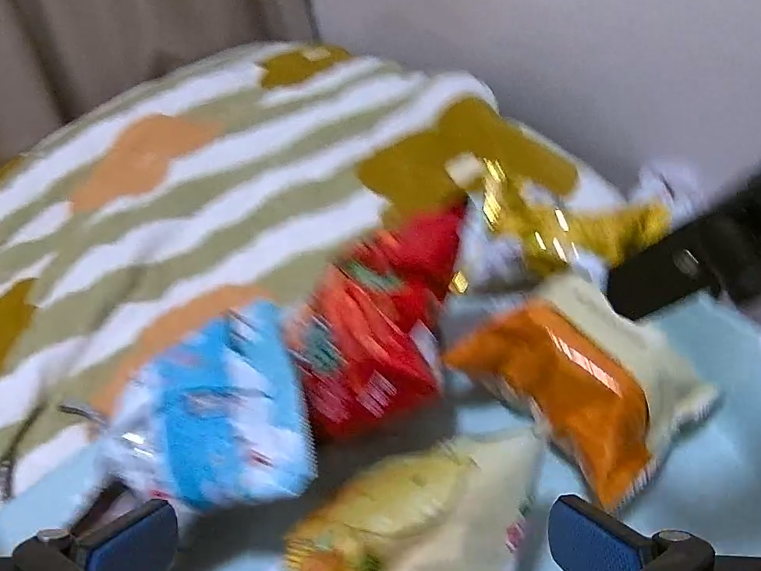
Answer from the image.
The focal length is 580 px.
Suppose the lens faces south horizontally: is the orange-and-cream bag seen at x=585, y=391 more to the west or east of the image centre? -> West
Would shoving the blue bag seen at x=219, y=415 leftward bring it closer to the middle of the picture? -> No
Laying a cloth over one half of the frame, left or right, which half leaves the blue bag seen at x=219, y=415 covered? -> Left
